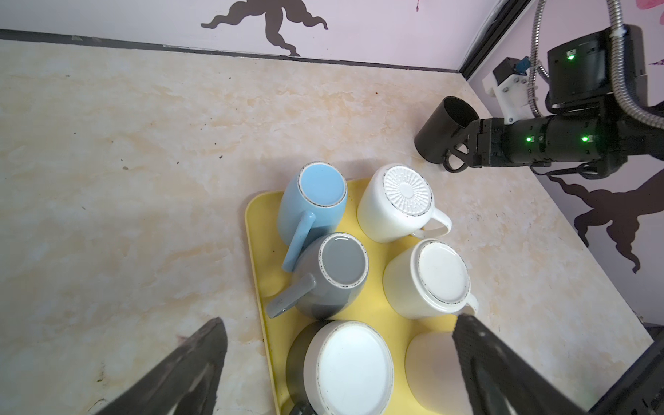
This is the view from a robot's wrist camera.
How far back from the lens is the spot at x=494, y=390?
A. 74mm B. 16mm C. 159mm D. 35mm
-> A.
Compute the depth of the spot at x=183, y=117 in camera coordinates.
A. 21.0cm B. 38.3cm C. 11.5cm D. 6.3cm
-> B.
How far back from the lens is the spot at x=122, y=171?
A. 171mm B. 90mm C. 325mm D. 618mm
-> C.
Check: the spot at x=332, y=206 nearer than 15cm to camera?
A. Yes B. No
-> B.
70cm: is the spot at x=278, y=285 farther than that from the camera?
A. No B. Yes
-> A.
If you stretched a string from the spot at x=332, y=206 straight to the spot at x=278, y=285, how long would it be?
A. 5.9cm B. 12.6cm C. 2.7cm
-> B.
